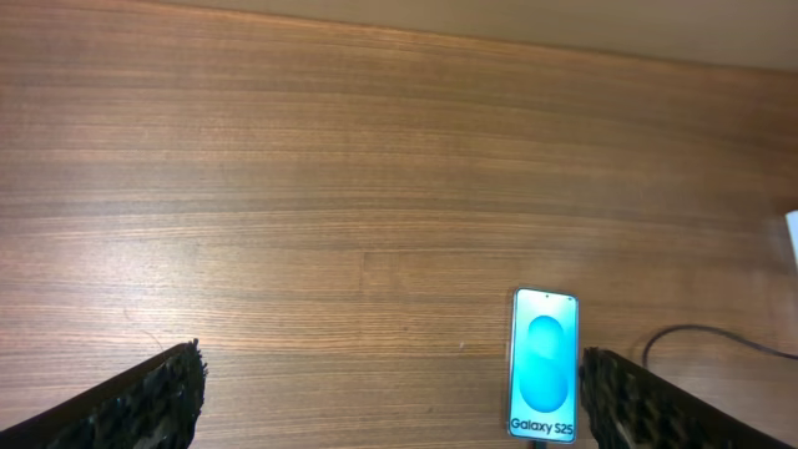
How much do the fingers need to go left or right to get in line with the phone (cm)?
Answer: Maybe 15.2 centimeters right.
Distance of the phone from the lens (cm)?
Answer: Maybe 42.3 centimeters.
